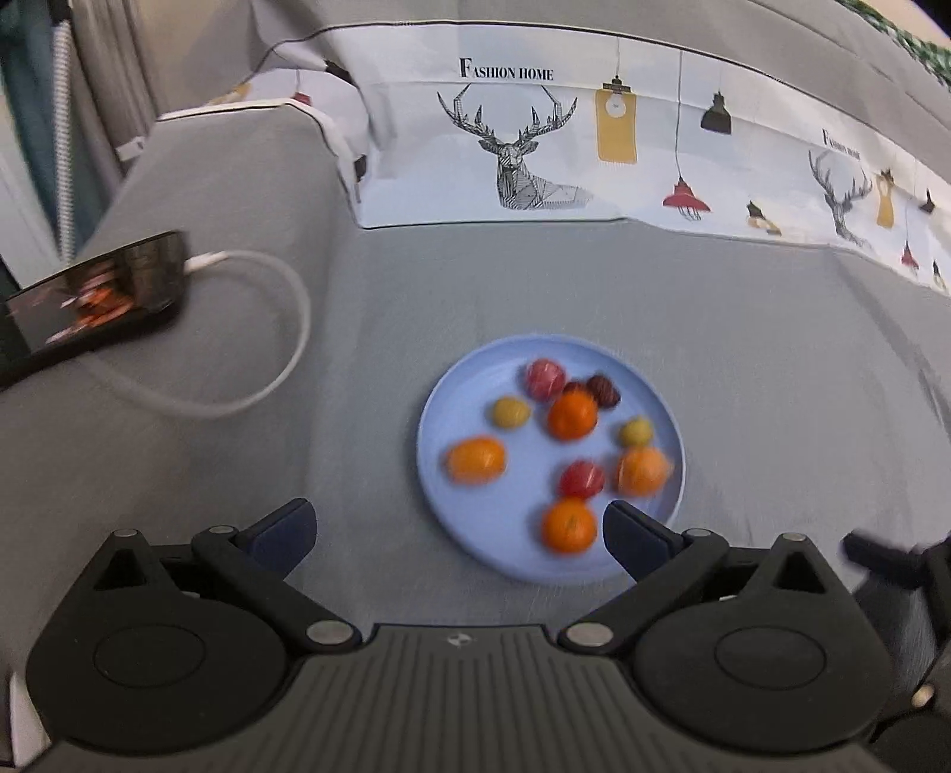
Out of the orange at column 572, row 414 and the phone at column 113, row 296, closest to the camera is the phone.
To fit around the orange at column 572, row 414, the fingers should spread 1.5 in.
